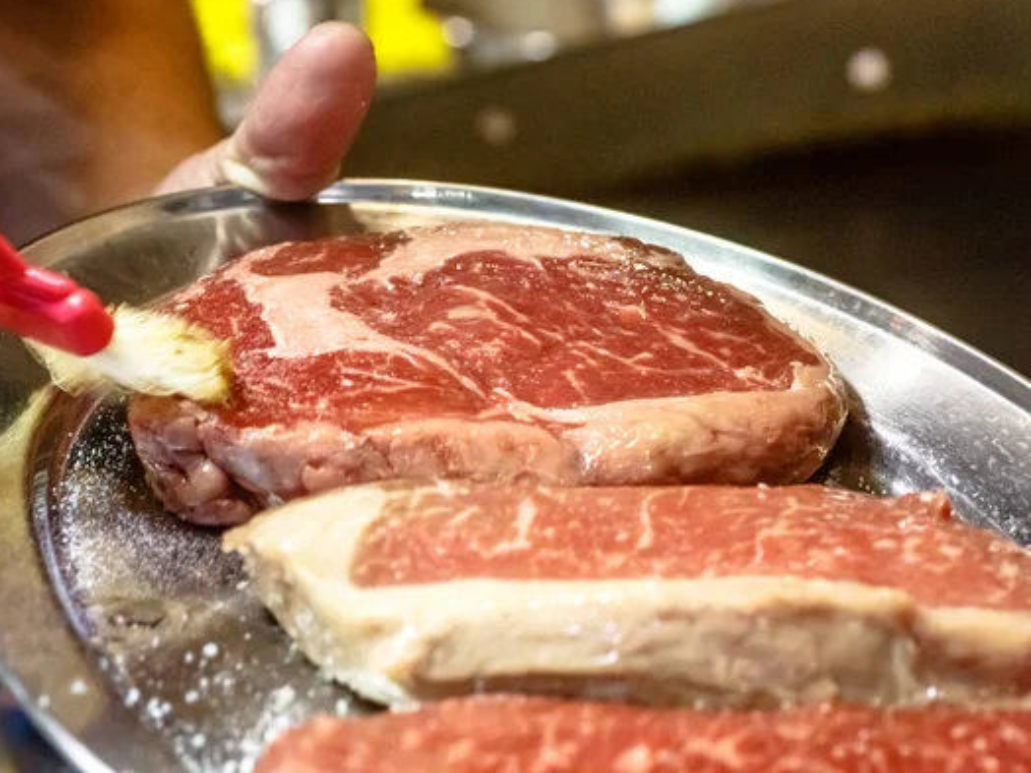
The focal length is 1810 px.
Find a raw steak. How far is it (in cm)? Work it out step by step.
Location: (485, 372)
Endpoints: (130, 408), (827, 366)
Span in the image = sqrt((827 - 130)^2 + (408 - 366)^2) = 698 px
Physical span: about 17.2 cm
Distance from the camera = focal length * physical span / span in the image = 1810 * 17.2 / 698 = 44.6 cm
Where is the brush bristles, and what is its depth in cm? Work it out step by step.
Location: (148, 358)
Endpoints: (34, 351), (229, 360)
Span in the image = sqrt((229 - 34)^2 + (360 - 351)^2) = 195 px
Physical span: about 4.6 cm
Distance from the camera = focal length * physical span / span in the image = 1810 * 4.6 / 195 = 42.7 cm
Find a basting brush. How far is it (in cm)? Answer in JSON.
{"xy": [52, 296], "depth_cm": 41.7}
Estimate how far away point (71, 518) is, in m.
0.43
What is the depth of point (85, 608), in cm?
40.1
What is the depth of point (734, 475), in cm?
43.8
